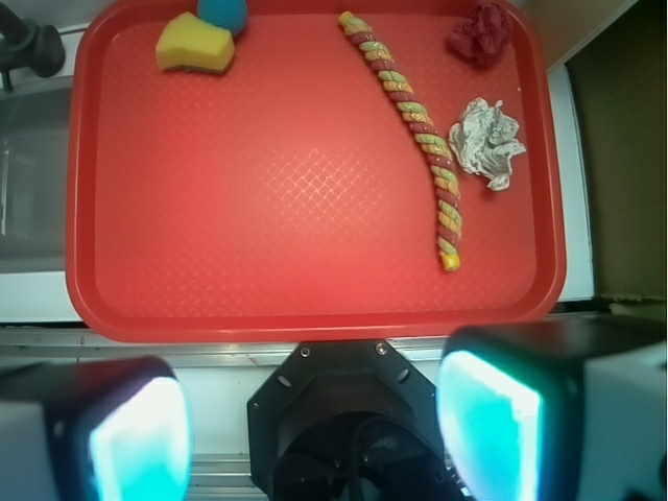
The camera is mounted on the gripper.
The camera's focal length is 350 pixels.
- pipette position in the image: not in the image
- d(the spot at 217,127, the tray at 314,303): 167 mm
